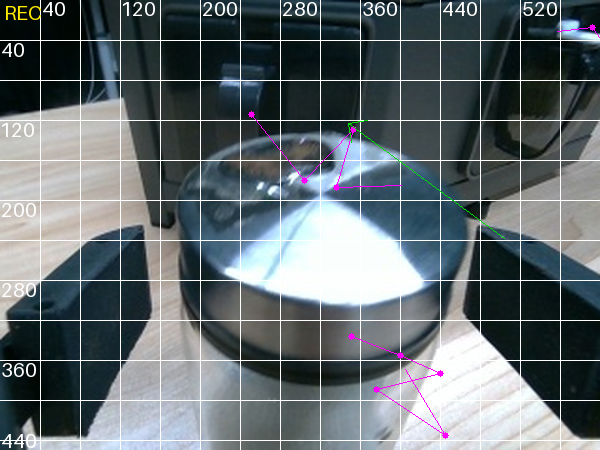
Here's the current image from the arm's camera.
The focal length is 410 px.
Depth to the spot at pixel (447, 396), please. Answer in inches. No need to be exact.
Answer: About 4 inches
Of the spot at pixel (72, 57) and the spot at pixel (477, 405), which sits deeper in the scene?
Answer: The spot at pixel (72, 57)
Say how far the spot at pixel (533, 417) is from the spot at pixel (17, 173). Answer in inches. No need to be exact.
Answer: About 10 inches
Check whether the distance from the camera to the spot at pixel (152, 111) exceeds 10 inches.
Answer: No
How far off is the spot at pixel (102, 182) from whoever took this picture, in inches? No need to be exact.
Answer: About 8 inches
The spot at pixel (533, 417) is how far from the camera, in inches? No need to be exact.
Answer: About 4 inches
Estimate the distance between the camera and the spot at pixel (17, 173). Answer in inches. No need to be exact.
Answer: About 8 inches
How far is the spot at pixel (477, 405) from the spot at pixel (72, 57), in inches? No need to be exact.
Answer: About 82 inches
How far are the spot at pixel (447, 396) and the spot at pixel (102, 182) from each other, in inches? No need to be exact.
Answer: About 7 inches
